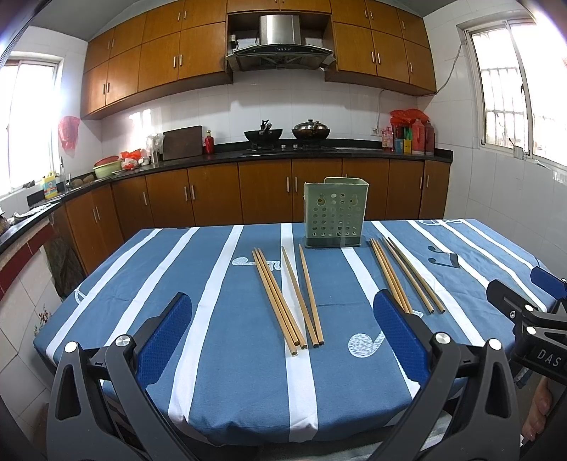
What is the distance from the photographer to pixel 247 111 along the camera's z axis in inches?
71.98

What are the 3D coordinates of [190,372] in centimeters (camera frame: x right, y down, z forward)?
(-10.6, 16.4, 19.8)

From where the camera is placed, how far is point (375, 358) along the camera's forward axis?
212mm

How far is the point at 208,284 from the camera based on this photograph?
14.23 inches

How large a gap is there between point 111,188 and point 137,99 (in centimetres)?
90.5

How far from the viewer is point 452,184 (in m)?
1.612

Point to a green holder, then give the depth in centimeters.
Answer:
[335, 212], 44.7 centimeters

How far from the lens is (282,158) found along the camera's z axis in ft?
4.897

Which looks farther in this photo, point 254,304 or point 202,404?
point 254,304

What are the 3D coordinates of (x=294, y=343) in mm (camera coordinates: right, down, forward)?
(15, 139, 242)

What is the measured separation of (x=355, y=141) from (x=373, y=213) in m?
0.811

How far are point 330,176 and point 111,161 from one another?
2.082 meters

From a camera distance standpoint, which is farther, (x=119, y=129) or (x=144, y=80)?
(x=119, y=129)

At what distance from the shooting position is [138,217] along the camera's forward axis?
1.541 meters

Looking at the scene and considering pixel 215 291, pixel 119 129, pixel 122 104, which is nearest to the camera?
pixel 215 291

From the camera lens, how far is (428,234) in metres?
0.521

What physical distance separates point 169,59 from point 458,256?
7.209ft

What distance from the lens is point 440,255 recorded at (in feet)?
1.343
